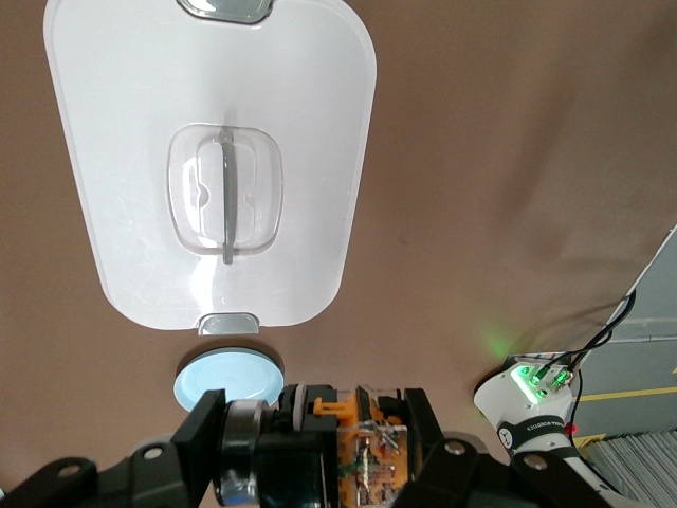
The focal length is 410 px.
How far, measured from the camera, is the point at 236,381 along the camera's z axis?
0.726 metres

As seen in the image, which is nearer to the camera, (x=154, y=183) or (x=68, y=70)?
(x=68, y=70)

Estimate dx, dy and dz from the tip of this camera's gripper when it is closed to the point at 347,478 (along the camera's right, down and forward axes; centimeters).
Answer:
(1.3, 1.2, -3.3)

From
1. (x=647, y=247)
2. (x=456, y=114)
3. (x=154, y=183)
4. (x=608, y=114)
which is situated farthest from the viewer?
(x=647, y=247)

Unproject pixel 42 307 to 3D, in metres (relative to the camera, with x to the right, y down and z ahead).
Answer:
(-0.418, 0.073, 0.569)

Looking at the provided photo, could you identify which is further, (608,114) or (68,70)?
(608,114)

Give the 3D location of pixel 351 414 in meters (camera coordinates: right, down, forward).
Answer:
(0.004, 0.053, 0.136)

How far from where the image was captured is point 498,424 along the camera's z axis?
0.868 m

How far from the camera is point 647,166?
64.1 centimetres

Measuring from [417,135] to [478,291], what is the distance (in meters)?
0.330

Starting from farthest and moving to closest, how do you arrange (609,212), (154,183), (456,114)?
(609,212) → (456,114) → (154,183)

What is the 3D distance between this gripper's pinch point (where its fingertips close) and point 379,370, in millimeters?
671

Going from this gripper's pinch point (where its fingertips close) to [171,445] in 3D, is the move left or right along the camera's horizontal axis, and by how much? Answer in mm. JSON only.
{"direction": "left", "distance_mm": 37}

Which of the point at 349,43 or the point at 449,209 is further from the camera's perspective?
the point at 449,209

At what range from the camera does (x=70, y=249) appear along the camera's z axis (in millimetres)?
525

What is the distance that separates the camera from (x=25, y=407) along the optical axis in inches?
26.61

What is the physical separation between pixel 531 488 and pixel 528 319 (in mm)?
788

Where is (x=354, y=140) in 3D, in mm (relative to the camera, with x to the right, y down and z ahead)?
(12, -101, 359)

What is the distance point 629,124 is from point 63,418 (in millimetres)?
1028

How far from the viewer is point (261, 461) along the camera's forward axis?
12.7 centimetres

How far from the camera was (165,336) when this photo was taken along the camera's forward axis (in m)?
0.644

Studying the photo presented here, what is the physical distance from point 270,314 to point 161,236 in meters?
0.145

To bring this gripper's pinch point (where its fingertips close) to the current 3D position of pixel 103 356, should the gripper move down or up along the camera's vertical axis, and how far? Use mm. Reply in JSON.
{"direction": "down", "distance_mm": 99}

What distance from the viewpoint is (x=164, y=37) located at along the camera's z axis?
0.285 metres

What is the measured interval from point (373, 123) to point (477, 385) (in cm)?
66.3

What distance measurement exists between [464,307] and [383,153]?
354 millimetres

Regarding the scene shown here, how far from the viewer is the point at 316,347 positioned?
731 mm
